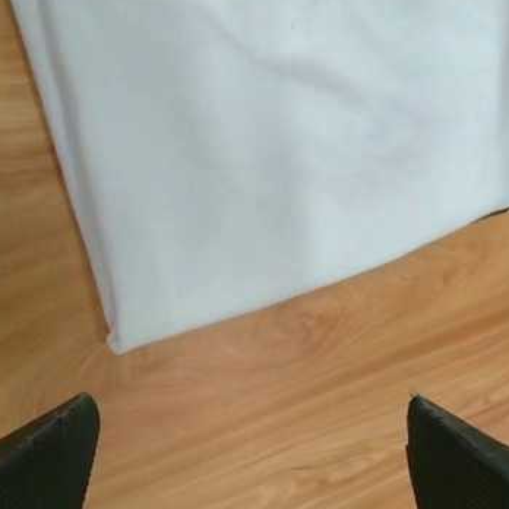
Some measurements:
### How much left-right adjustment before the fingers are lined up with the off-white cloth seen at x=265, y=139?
0.5 centimetres to the right

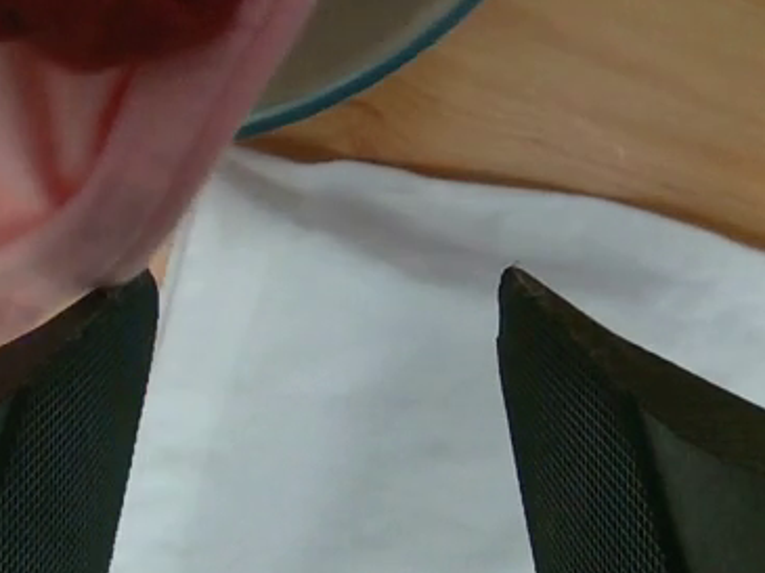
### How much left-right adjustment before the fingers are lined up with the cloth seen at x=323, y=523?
0.1 centimetres to the left

